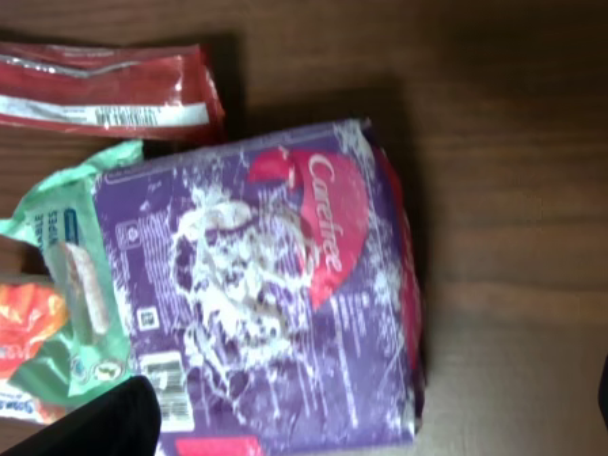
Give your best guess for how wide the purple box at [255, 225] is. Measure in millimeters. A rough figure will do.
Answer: roughly 114 mm
